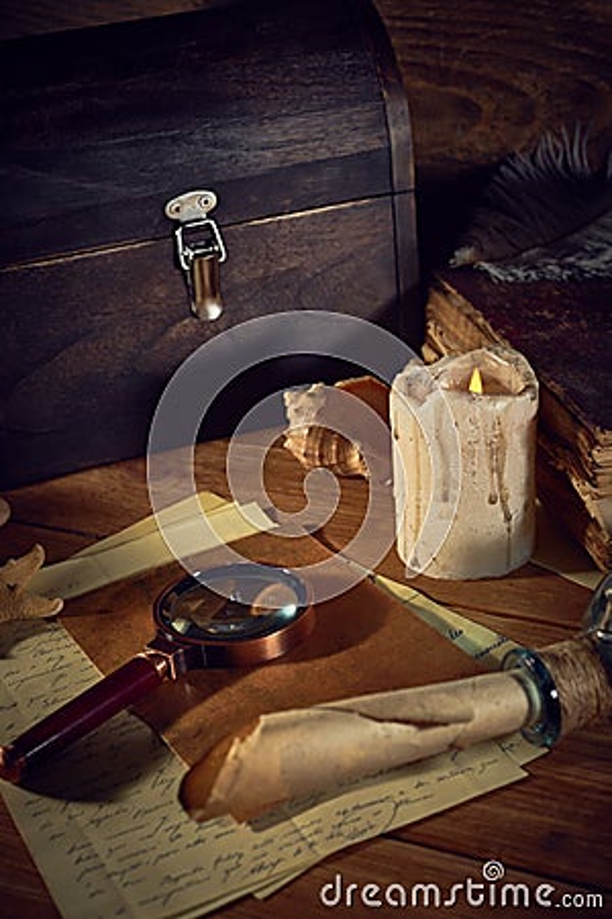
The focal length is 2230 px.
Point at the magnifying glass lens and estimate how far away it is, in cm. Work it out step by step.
Position in the image: (233, 605)
Edges: (162, 615), (304, 597)
Size in pixels = sqrt((304 - 162)^2 + (615 - 597)^2) = 143 px
True size: about 6.1 cm
Depth = focal length * true size / size in pixels = 2230 * 6.1 / 143 = 95.1 cm
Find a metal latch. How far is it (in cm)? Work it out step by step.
Position in the image: (198, 250)
Edges: (188, 192), (211, 319)
Size in pixels = sqrt((211 - 188)^2 + (319 - 192)^2) = 129 px
True size: about 6.2 cm
Depth = focal length * true size / size in pixels = 2230 * 6.2 / 129 = 107.2 cm
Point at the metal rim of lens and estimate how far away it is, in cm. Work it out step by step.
Position in the image: (237, 574)
Edges: (154, 611), (307, 593)
Size in pixels = sqrt((307 - 154)^2 + (611 - 593)^2) = 154 px
True size: about 6.6 cm
Depth = focal length * true size / size in pixels = 2230 * 6.6 / 154 = 95.6 cm
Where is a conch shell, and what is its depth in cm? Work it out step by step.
Position in the image: (321, 431)
Edges: (296, 456), (378, 380)
Size in pixels = sqrt((378 - 296)^2 + (456 - 380)^2) = 112 px
True size: about 5.3 cm
Depth = focal length * true size / size in pixels = 2230 * 5.3 / 112 = 105.5 cm
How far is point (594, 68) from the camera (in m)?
1.228
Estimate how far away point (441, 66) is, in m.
1.228
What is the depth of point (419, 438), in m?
0.948
